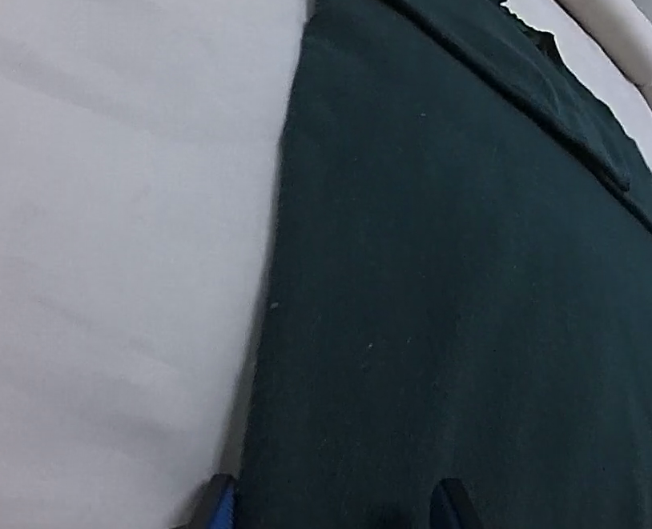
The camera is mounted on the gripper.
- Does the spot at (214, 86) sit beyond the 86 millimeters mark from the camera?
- yep
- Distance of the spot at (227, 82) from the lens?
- ~167 millimeters
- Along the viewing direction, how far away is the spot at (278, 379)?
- ~125 millimeters
